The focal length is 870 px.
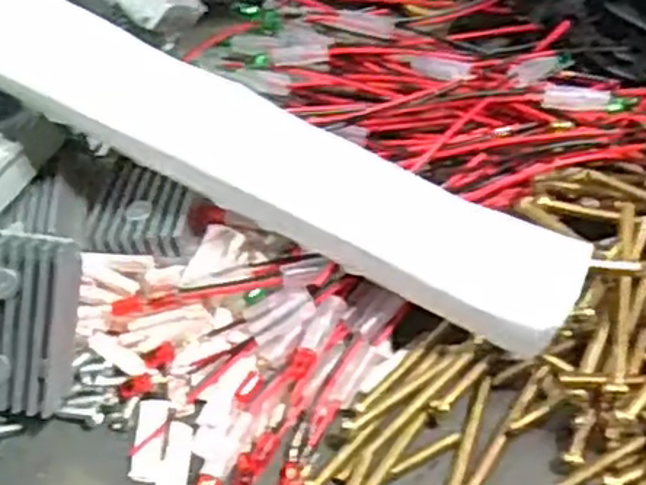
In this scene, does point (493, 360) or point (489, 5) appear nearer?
point (493, 360)

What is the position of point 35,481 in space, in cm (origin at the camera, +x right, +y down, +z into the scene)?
(-7.5, 6.2, 22.3)

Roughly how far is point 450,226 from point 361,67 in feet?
0.285

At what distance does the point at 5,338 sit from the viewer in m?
0.217

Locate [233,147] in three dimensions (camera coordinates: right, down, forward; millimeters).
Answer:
(-24, -25, 230)

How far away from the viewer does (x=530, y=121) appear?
27.6 centimetres

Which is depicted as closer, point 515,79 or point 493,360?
point 493,360

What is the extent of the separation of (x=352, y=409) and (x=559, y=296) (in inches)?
2.41

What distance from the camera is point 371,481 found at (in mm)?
221

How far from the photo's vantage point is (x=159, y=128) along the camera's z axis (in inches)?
8.95

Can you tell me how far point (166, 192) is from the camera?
24.8 centimetres

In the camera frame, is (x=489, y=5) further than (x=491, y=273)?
Yes

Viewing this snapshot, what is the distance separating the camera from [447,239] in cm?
23.2

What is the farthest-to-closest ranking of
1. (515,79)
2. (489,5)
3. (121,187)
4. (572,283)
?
(489,5) > (515,79) > (121,187) > (572,283)

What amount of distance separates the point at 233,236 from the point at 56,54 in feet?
0.229

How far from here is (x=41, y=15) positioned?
22.6 cm

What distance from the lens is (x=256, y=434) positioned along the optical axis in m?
0.227

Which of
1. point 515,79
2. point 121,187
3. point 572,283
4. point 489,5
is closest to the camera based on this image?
point 572,283

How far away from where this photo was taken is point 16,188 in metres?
0.246

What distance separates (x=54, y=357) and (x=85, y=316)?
0.022 meters

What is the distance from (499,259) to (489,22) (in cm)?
12.5

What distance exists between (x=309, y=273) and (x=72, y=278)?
0.064 metres

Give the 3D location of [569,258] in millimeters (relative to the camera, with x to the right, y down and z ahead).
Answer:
(63, 4, 228)
